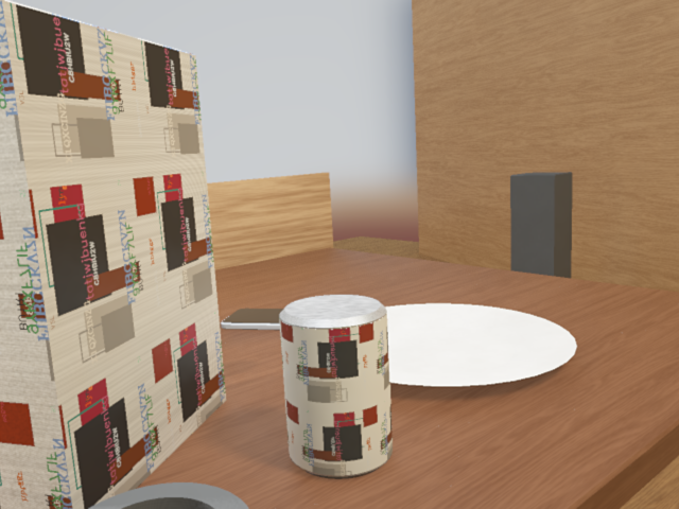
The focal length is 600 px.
(1) Can you tell how far the plate at (471, 345) is from the camera? Report lengths in millimeters. No need to be exact. Number only.
Solution: 643
(2) Pick the nearer of the can at (336, 385) and point (495, 328).
Solution: can at (336, 385)
(3) Tell me which of point (243, 313) and point (295, 354) is more distant from the lens.
Solution: point (243, 313)
(4) Tell me the distance from the camera to point (61, 278). Report lengths in millimeters. No need to be exact. Number only.
Solution: 324
(5) Of point (198, 299) and point (247, 486), is the latter farther from the camera?
Solution: nope
(6) How far apart are the can at (336, 385) and the plate at (471, 345) in real space, point to point? Report lengths in millimeters. No need to be exact. Number only.
Solution: 295
